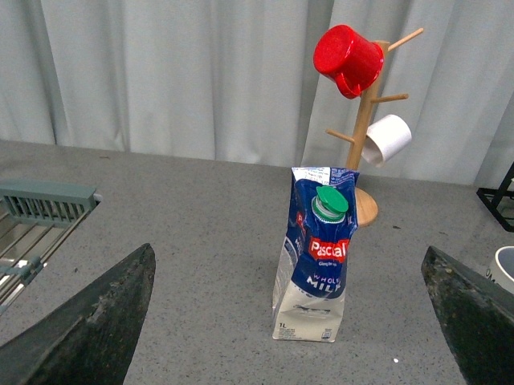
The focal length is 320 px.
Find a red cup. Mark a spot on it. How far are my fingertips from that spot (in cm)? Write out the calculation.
Where the fingertips would meet: pixel (289, 255), depth ~ 10.2 cm
Red cup: pixel (348, 59), depth ~ 40.6 cm
Ahead = object depth - fingertip depth = 40.6 - 10.2 = 30.4 cm
Right of the fingertips ~ 10.7 cm
Down from the fingertips ~ -19.4 cm
Total distance = sqrt(ahead**2 + right**2 + down**2) = sqrt(30.4**2 + 10.7**2 + (-19.4)**2) = 37.6 cm
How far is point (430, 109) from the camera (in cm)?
64.2
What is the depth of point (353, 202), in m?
0.29
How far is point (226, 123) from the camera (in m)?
0.70
